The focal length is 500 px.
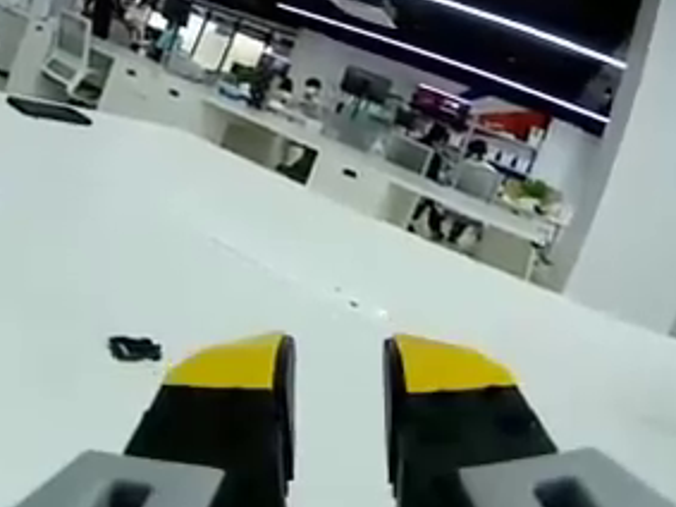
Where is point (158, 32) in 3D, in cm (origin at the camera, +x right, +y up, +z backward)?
(-176.1, 205.3, -428.9)

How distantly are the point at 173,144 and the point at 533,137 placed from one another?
4.084 metres

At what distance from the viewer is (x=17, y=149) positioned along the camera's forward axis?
0.538m

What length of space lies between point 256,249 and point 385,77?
162.58 inches

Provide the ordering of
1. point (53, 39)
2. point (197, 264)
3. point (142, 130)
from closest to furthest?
1. point (197, 264)
2. point (142, 130)
3. point (53, 39)

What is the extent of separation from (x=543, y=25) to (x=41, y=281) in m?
4.842

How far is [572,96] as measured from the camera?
4326 mm

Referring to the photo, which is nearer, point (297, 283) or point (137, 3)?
point (297, 283)

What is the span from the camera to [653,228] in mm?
2519

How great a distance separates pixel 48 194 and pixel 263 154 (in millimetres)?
2823

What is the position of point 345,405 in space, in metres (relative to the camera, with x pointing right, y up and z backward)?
(0.005, -0.111, -0.354)

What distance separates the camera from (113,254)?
42.2 centimetres

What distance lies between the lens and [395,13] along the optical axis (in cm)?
432.5

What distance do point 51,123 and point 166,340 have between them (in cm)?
62.2

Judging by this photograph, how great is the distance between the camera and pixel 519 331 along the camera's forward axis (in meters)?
0.714

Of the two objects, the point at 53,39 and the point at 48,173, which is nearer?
the point at 48,173

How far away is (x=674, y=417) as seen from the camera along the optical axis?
508mm

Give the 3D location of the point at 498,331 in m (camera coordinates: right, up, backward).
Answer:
(0.219, -0.116, -0.676)

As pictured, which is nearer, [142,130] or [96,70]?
[142,130]

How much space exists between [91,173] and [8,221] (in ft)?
0.858

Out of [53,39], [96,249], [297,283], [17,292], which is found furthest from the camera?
[53,39]

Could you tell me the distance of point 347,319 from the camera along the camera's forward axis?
1.722 feet

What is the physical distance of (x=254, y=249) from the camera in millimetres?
627
